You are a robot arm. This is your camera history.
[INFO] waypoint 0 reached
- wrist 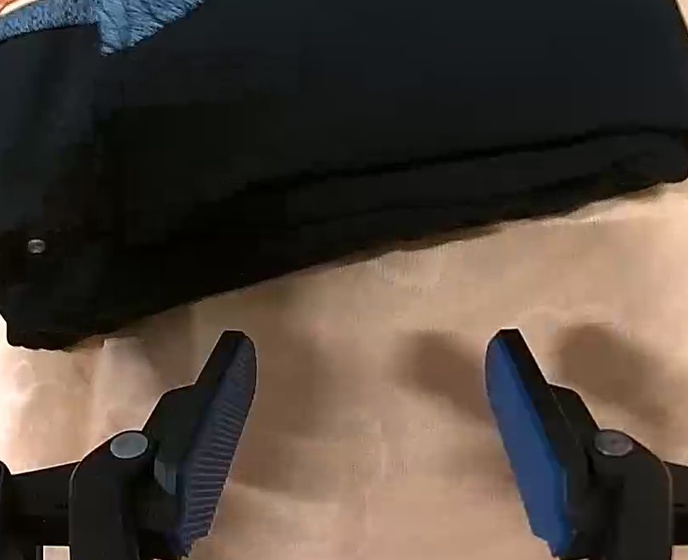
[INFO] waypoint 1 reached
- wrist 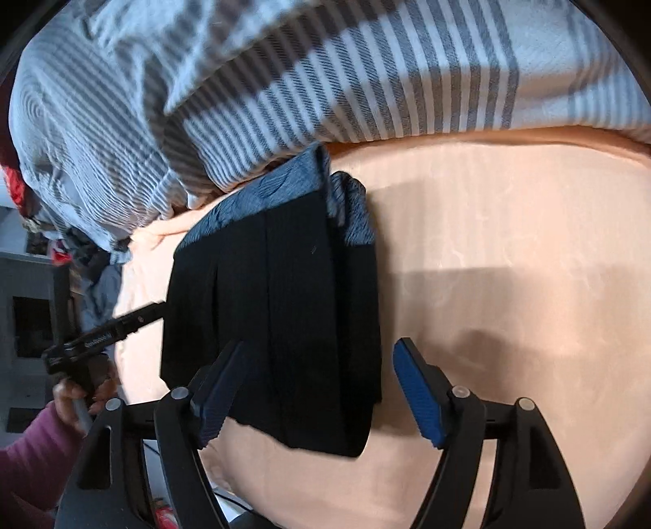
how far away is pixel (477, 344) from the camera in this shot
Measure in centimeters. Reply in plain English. It's 14.8 centimetres away.
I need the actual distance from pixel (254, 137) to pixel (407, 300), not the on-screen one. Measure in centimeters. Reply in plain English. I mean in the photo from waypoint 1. Best guess: 19.4 centimetres.
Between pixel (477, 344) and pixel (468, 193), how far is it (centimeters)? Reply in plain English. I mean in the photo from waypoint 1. approx 11.4 centimetres
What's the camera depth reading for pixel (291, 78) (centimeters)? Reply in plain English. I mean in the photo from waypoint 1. Its depth is about 14.1 centimetres.
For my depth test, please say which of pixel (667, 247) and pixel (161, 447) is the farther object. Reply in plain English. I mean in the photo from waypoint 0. That would be pixel (667, 247).
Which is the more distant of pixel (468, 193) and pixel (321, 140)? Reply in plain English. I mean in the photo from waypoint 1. Pixel (321, 140) lies farther out.
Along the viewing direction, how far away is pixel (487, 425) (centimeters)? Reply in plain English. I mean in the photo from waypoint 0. The depth is 14.9 centimetres.
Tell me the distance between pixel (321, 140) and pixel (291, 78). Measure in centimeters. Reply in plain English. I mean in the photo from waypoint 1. About 6.7 centimetres.
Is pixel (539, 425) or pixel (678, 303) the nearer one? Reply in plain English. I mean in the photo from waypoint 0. Going with pixel (539, 425).
